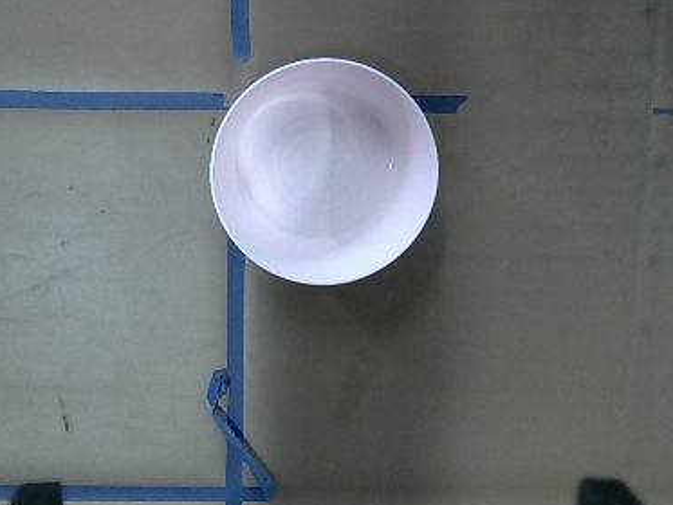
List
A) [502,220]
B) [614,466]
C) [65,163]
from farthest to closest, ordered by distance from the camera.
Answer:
[614,466], [502,220], [65,163]

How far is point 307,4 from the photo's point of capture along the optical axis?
1.495 feet

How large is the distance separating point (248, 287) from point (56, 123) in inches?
5.71

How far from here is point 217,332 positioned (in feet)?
1.621

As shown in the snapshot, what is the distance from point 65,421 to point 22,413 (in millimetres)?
26

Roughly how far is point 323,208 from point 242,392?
0.122 m

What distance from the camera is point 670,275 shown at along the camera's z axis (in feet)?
1.678

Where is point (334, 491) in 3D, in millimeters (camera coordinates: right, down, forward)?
(-2, 145, 523)

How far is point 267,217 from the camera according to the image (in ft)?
1.561

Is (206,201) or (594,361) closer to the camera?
(206,201)

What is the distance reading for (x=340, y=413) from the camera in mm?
512

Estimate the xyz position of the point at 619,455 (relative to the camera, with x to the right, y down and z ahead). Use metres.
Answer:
(0.170, 0.122, 0.535)

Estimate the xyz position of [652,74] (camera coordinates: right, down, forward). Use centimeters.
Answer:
(17.8, -10.1, 48.3)

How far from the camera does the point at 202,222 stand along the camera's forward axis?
1.570 ft

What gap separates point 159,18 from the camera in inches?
17.70

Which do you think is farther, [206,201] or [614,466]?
[614,466]

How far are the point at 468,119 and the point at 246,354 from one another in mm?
188

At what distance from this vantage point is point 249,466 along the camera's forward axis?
512mm

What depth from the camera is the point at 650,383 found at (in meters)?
0.526

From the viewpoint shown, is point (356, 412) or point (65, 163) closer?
point (65, 163)

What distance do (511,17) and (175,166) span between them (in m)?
0.207

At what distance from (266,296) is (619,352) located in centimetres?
21.3

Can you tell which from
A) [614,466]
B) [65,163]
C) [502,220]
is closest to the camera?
[65,163]
